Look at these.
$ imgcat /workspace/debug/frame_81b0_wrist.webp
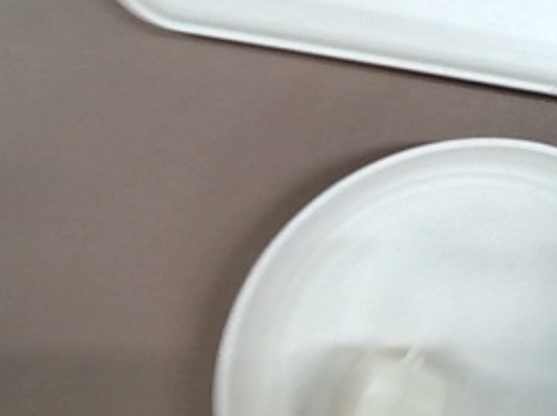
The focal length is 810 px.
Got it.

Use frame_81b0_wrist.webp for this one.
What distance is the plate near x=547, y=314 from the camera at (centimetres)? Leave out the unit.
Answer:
31.6
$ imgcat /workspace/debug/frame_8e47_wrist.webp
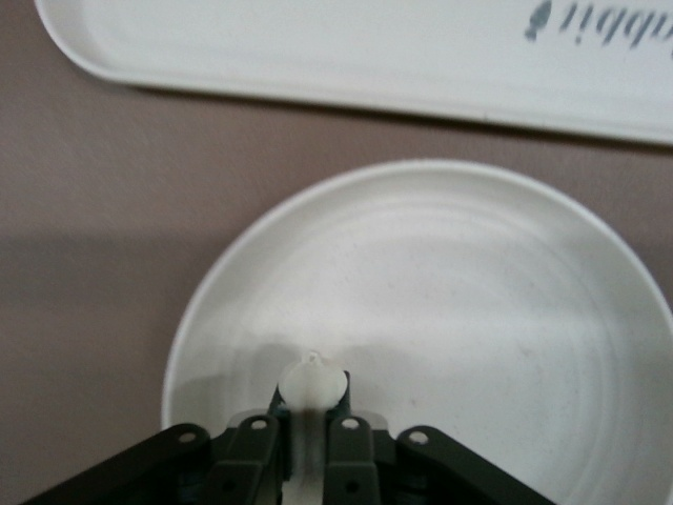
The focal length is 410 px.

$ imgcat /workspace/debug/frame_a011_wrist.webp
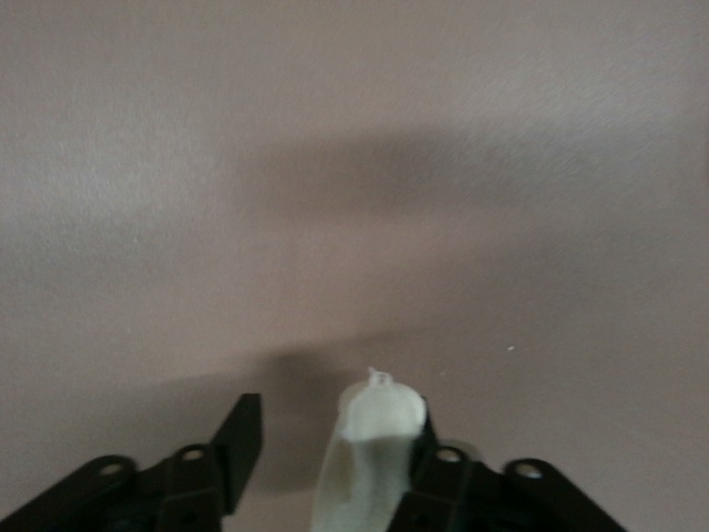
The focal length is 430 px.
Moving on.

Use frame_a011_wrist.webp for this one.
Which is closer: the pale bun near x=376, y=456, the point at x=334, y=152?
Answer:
pale bun near x=376, y=456
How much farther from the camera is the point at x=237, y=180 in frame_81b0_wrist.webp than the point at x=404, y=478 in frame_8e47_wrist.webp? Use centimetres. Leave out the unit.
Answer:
20.5
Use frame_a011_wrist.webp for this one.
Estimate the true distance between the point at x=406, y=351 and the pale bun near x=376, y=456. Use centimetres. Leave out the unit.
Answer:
6.2
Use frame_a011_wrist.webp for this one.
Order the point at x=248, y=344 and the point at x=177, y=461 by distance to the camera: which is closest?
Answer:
point at x=177, y=461
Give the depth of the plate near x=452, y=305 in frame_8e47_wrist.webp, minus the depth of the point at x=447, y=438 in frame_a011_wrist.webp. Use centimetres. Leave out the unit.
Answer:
-3.3
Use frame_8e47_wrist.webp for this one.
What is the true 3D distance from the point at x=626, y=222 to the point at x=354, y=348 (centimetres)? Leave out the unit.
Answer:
12.6
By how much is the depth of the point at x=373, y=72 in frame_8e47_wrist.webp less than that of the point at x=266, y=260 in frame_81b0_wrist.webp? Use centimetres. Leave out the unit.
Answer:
13.1
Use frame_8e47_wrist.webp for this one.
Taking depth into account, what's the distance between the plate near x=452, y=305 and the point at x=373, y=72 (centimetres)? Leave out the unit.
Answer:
9.9
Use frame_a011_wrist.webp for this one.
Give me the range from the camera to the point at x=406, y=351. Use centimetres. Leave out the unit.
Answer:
19.0
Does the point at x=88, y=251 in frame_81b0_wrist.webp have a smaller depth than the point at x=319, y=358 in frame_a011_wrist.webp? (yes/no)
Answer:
No.
